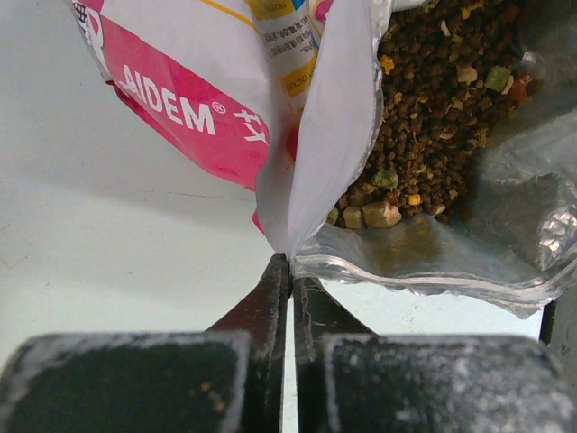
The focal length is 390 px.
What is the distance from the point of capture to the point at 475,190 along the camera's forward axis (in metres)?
0.252

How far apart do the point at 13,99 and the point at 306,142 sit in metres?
0.304

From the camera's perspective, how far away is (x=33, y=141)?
1.019 ft

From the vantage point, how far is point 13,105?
1.027ft

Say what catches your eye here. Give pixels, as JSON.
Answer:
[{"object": "pet food", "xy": [431, 108]}, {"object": "open bag", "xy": [185, 100]}]

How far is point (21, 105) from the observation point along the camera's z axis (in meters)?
0.314

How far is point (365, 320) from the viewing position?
0.314 meters

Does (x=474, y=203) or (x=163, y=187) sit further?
(x=163, y=187)

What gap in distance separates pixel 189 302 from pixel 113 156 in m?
0.132

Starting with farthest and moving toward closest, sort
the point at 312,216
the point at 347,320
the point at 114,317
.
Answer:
the point at 114,317 > the point at 312,216 > the point at 347,320

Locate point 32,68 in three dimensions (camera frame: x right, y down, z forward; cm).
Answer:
(-20.8, -12.1, 31.9)

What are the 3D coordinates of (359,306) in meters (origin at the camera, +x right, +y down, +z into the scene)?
(0.058, 0.073, 0.315)

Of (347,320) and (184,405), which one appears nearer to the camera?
(184,405)

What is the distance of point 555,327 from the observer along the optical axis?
1.070 ft

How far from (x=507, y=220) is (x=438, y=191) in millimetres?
46

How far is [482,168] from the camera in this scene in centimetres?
25.2

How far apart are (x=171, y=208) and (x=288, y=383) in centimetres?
25.8

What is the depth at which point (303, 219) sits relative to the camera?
12.5 centimetres
